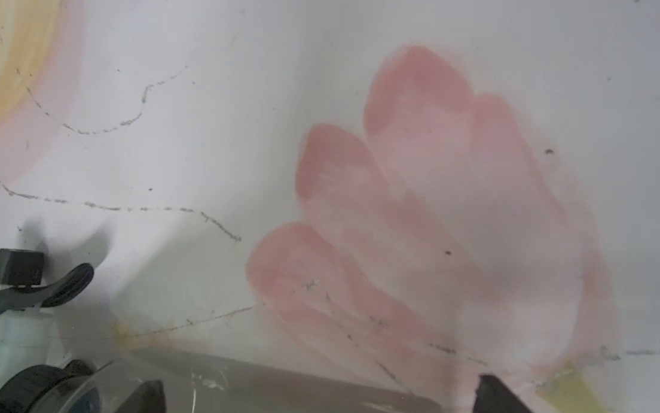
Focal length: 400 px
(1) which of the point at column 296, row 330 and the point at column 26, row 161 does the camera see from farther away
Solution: The point at column 26, row 161.
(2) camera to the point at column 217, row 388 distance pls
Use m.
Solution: 0.162 m.
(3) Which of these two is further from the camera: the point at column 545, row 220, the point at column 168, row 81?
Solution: The point at column 168, row 81.
